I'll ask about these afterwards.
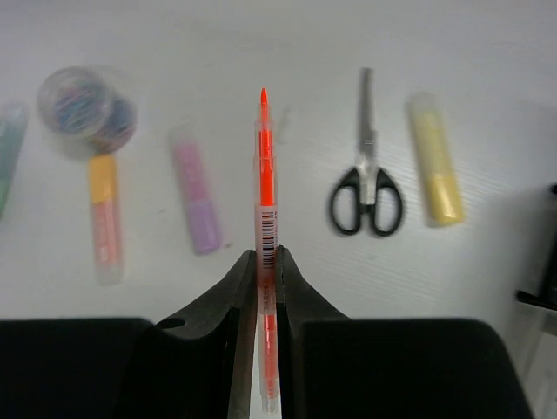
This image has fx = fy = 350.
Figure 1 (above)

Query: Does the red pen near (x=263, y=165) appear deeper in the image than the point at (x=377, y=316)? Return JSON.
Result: {"value": false}
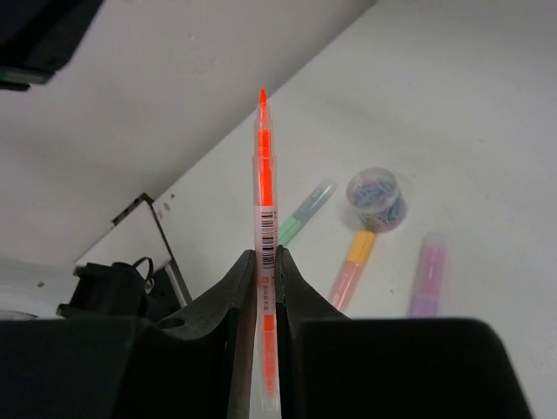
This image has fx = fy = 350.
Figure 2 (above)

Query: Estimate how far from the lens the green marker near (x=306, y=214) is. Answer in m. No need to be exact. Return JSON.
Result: {"value_m": 0.47}
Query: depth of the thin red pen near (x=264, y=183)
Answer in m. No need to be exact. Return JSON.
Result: {"value_m": 0.14}
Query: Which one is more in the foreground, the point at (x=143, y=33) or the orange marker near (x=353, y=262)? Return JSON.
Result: {"value": "orange marker near (x=353, y=262)"}
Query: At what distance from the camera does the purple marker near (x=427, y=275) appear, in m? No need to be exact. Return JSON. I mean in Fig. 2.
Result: {"value_m": 0.35}
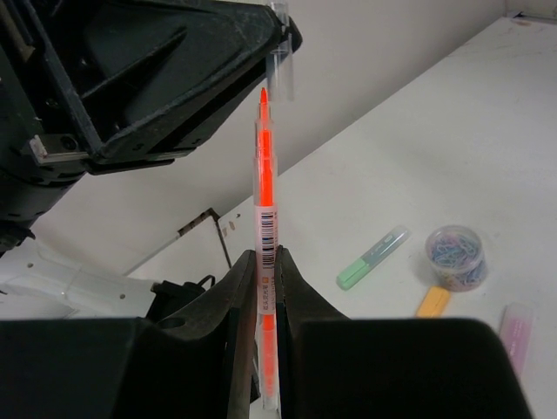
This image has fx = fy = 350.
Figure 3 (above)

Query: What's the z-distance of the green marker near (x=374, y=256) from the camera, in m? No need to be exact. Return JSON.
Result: {"value_m": 0.47}
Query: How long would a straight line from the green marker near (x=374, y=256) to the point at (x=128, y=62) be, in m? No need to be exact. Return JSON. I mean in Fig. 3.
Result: {"value_m": 0.40}
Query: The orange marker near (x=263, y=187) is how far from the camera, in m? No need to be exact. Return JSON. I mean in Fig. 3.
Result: {"value_m": 0.14}
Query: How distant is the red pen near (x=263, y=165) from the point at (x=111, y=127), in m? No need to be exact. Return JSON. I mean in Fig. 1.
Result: {"value_m": 0.21}
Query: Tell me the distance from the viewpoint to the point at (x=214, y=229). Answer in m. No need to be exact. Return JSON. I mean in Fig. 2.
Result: {"value_m": 0.56}
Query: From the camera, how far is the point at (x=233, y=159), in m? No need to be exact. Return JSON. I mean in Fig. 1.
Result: {"value_m": 0.32}
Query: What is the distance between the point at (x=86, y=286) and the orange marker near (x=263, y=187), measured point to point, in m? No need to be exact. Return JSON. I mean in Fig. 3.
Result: {"value_m": 0.37}
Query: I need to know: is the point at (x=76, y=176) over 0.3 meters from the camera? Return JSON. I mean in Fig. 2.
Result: {"value": true}
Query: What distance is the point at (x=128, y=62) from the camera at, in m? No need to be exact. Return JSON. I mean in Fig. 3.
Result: {"value_m": 0.13}
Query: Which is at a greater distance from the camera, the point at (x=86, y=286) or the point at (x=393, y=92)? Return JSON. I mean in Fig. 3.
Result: {"value": "point at (x=393, y=92)"}
